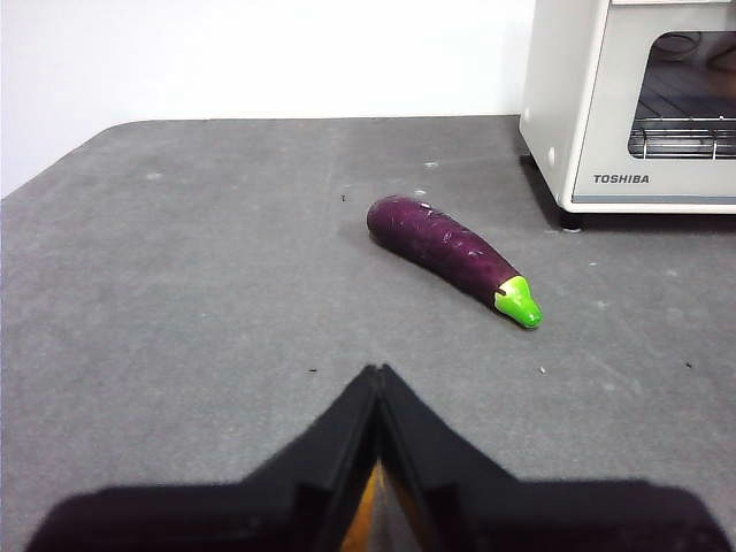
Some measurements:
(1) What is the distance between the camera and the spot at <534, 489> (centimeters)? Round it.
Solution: Around 6 cm.
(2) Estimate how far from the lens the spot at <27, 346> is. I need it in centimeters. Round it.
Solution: Around 33 cm.
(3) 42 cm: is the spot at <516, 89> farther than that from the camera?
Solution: Yes.
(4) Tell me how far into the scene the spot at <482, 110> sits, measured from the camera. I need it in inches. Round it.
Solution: Around 29 in.
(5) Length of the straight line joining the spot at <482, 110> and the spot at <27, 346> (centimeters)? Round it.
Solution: Around 61 cm.
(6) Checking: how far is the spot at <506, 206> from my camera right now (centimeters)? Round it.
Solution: Around 48 cm.
